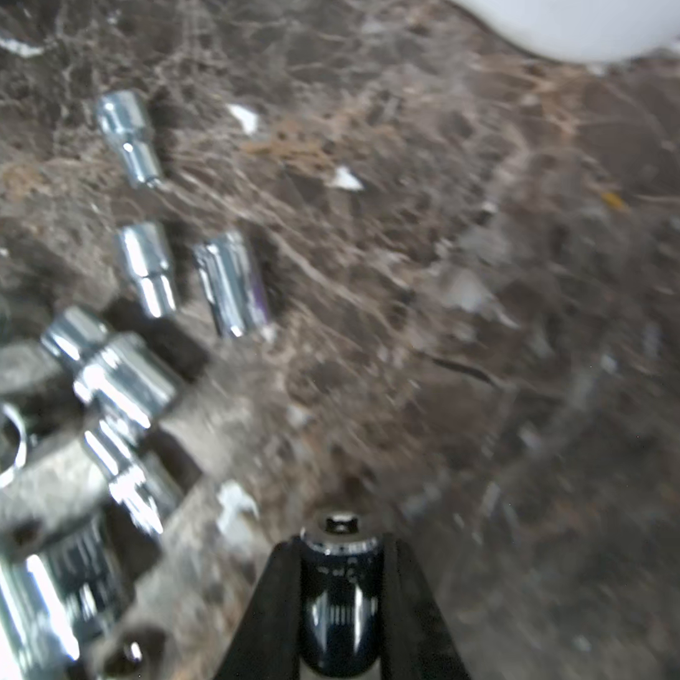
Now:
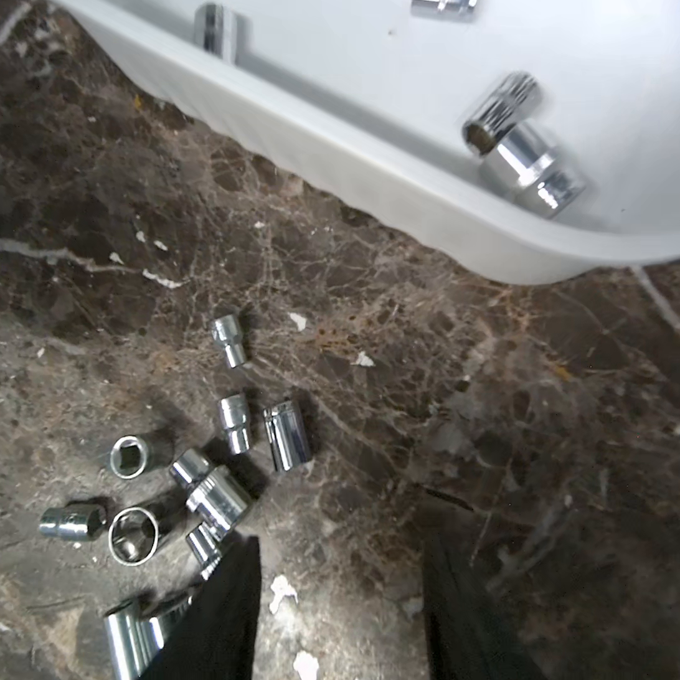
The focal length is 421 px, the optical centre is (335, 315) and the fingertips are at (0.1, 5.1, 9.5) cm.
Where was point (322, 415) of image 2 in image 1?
[285, 261]
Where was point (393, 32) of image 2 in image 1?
out of view
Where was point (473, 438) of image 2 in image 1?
[496, 288]
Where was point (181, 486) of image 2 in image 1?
[68, 368]
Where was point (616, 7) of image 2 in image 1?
out of view
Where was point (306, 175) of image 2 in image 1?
out of view
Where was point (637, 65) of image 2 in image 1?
out of view
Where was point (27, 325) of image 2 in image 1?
out of view
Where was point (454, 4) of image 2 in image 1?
out of view
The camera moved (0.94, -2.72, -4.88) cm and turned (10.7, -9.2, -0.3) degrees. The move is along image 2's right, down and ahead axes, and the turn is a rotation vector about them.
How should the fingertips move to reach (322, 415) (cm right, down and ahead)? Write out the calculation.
Match in image 1: (285, 261)
Lens distortion: small, but non-square pixels can throw off triangulation
Depth ≈ 15.6 cm
Right of the camera ≈ -0.5 cm
Down from the camera ≈ 3.4 cm
From the fingertips = (right, down, depth) − fingertips = (-0.5, 3.4, 15.6) − (0.1, 5.1, 9.5) = (-0.6, -1.7, 6.1) cm
Between the fingers? no
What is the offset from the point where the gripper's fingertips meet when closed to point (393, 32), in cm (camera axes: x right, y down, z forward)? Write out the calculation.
Match in image 1: out of view, so can't triangulate
Depth ≈ 17.4 cm
Right of the camera ≈ 2.4 cm
Down from the camera ≈ -11.0 cm
From the fingertips = (right, down, depth) − fingertips = (2.4, -11.0, 17.4) − (0.1, 5.1, 9.5) = (2.3, -16.1, 7.9) cm
Between the fingers? no
